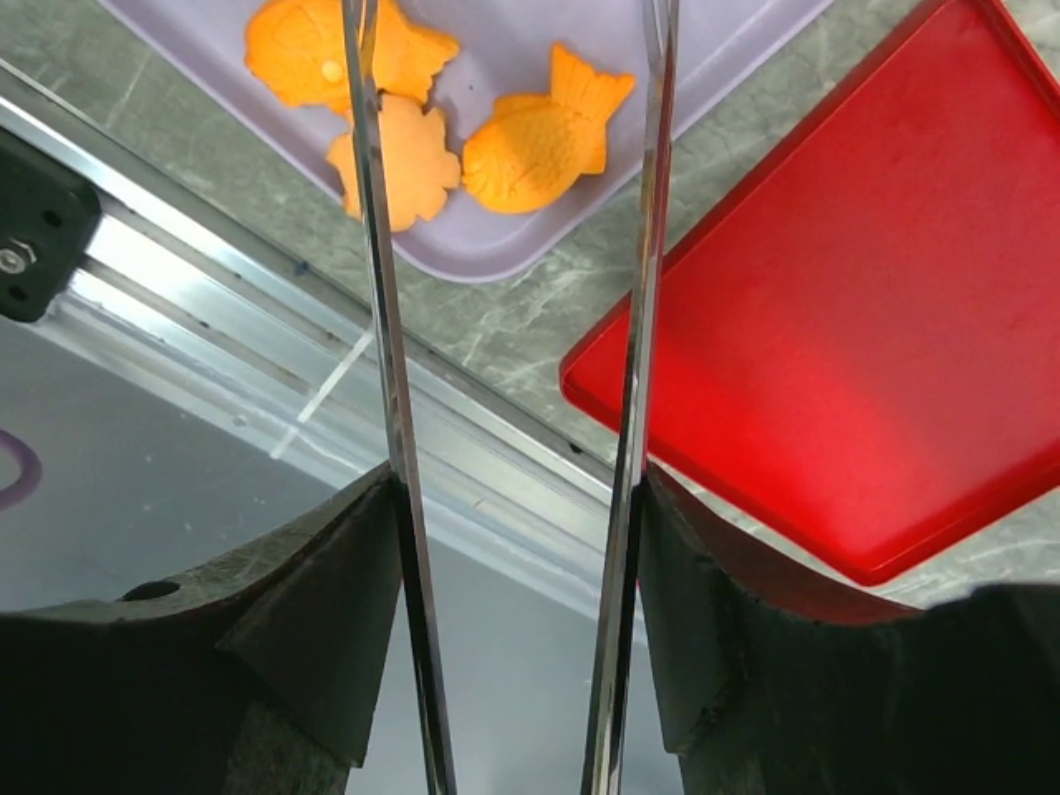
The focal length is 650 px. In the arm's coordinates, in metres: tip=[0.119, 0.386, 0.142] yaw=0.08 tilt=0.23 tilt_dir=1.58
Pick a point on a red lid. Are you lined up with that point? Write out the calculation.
Red lid: at (855, 381)
Spot straight below the gripper: (525, 259)
Offset right in the picture ≈ 0.149 m
Offset up in the picture ≈ -0.069 m
Picture right, in the arm's axes = (cos(yaw), sin(yaw)) = (cos(0.08), sin(0.08)) = (0.997, 0.080)
Picture up, in the arm's axes = (-sin(yaw), cos(yaw)) = (-0.080, 0.997)
Move = offset right × picture right + offset up × picture up = 0.149 × (0.997, 0.080) + (-0.069) × (-0.080, 0.997) = (0.154, -0.057) m
Target = tip + move = (0.119, 0.386) + (0.154, -0.057) = (0.273, 0.329) m
Length of the move = √(0.154² + (-0.057)²) = 0.164 m
Lined up (within 0.02 m)? 0.164 ≥ 0.02, so no
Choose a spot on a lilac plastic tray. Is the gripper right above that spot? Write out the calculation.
Lilac plastic tray: at (469, 244)
Spot straight below the gripper: (525, 259)
Offset right in the picture ≈ -0.021 m
Offset up in the picture ≈ 0.003 m
Picture right, in the arm's axes = (cos(yaw), sin(yaw)) = (cos(0.08), sin(0.08)) = (0.997, 0.080)
Picture up, in the arm's axes = (-sin(yaw), cos(yaw)) = (-0.080, 0.997)
Move = offset right × picture right + offset up × picture up = -0.021 × (0.997, 0.080) + 0.003 × (-0.080, 0.997) = (-0.021, 0.001) m
Target = tip + move = (0.119, 0.386) + (-0.021, 0.001) = (0.098, 0.387) m
Length of the move = √((-0.021)² + 0.001²) = 0.021 m
Lined up (within 0.02 m)? 0.021 ≥ 0.02, so no
